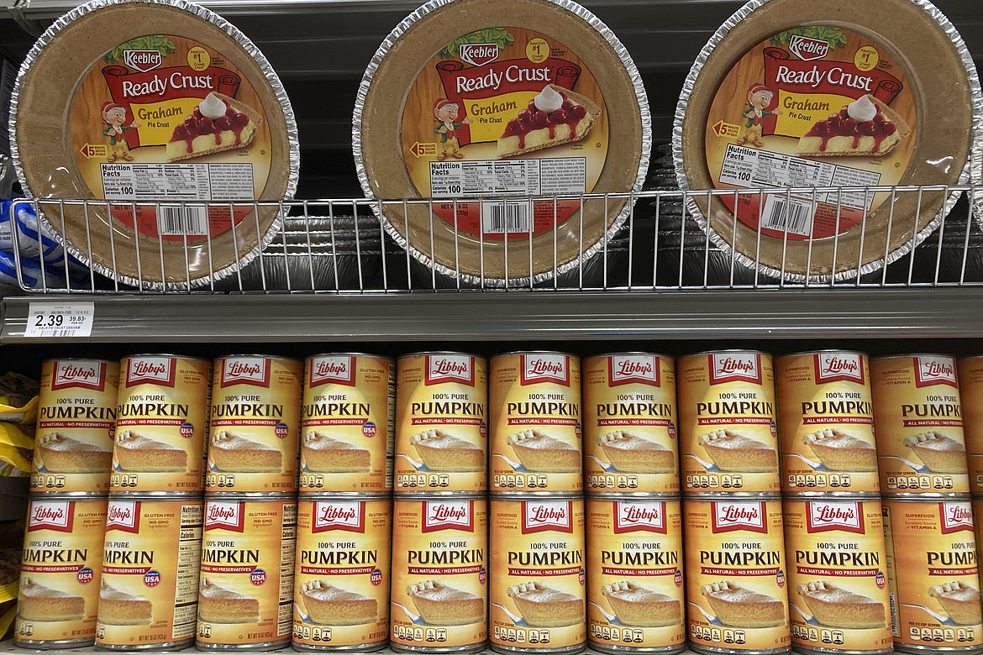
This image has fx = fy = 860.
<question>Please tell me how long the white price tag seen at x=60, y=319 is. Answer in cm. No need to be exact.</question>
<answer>I'd guess 5 cm.</answer>
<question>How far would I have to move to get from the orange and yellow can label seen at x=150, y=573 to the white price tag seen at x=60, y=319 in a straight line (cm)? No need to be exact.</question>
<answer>21 cm or so.</answer>
